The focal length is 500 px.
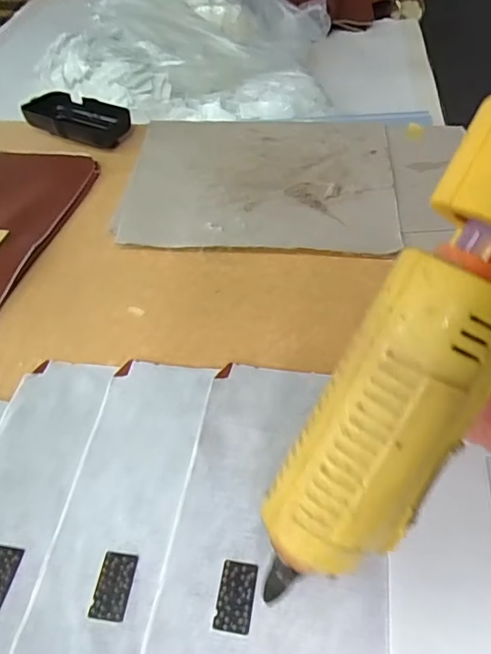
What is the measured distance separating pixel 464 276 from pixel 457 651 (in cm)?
16.8

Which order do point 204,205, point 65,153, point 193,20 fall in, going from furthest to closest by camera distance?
point 193,20, point 65,153, point 204,205

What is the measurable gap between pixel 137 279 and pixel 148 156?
156mm

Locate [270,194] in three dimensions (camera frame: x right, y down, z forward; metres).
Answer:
(0.021, -0.112, 0.422)

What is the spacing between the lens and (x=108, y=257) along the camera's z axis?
38.5cm

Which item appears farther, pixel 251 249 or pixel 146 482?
pixel 251 249

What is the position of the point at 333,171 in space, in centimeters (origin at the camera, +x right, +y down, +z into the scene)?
(7.7, -13.6, 43.8)

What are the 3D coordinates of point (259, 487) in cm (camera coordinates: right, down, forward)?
(0.7, 8.3, 26.0)

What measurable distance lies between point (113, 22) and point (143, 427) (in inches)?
21.04

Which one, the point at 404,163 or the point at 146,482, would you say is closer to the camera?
the point at 146,482

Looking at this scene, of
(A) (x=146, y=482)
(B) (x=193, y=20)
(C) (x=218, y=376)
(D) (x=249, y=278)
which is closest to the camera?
(A) (x=146, y=482)

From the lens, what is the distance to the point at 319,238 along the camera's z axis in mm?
384

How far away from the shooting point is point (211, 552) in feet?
0.791

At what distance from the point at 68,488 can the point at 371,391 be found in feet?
0.602

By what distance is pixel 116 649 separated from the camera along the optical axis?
21.9cm

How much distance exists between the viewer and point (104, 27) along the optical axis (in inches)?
23.65

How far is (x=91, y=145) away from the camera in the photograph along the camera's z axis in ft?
1.579

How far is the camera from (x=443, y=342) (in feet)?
0.485

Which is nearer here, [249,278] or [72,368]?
[72,368]

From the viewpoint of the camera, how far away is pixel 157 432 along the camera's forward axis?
0.286 metres

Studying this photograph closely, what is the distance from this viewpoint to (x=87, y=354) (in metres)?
0.327

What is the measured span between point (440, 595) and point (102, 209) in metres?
0.359
